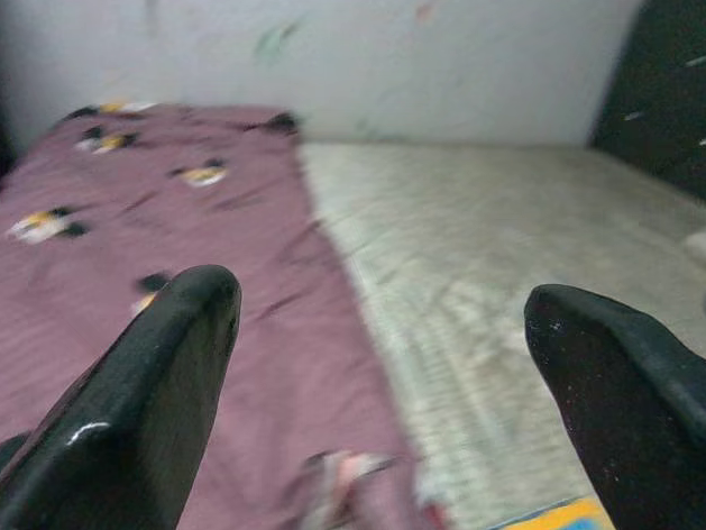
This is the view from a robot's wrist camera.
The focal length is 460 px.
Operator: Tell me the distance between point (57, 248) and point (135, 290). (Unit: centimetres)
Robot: 19.5 centimetres
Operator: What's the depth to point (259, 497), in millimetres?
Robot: 427 millimetres
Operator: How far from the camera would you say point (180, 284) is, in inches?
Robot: 3.4 inches
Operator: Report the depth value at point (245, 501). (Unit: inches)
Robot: 16.7 inches
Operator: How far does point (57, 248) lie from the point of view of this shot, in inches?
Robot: 29.8 inches
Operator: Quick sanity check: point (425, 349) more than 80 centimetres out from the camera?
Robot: no
